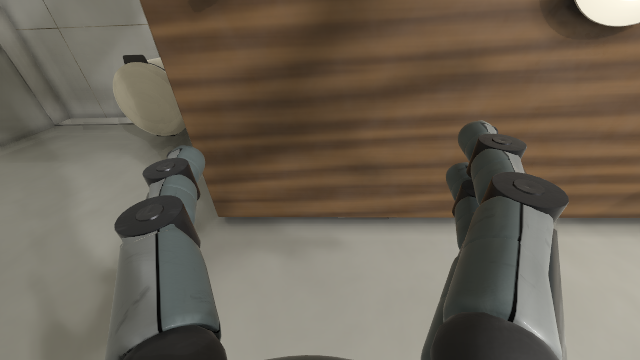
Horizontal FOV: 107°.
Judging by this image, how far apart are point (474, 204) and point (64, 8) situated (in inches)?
62.54

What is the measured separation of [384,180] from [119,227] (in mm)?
449

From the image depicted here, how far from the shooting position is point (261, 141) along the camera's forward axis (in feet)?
1.452

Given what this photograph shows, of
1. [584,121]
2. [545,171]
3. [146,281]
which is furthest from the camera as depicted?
[545,171]

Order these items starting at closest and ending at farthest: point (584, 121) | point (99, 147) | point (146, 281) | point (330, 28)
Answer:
point (146, 281)
point (330, 28)
point (584, 121)
point (99, 147)

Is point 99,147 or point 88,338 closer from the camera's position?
point 88,338

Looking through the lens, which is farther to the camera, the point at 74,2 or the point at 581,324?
the point at 74,2

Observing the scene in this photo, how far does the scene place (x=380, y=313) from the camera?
14.88 inches

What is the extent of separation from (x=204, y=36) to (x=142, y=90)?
58.3cm

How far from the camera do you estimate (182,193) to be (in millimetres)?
94

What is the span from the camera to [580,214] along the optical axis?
1.668 ft

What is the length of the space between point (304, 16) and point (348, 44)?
0.236ft

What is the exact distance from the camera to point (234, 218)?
0.574 metres

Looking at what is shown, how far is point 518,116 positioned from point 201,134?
1.812ft

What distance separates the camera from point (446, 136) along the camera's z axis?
1.388ft

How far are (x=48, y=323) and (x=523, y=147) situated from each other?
2.090 feet

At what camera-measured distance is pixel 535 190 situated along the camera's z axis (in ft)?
0.214

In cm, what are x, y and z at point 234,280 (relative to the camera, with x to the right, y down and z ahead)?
(-15.6, 18.4, 43.5)

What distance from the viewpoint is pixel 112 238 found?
20.96 inches

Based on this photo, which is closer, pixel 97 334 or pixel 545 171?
pixel 97 334

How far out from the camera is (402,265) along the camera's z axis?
17.71 inches

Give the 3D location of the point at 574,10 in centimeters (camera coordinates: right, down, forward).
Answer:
(33.9, -22.6, 31.8)

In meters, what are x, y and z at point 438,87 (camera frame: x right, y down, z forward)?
(0.188, -0.147, 0.378)
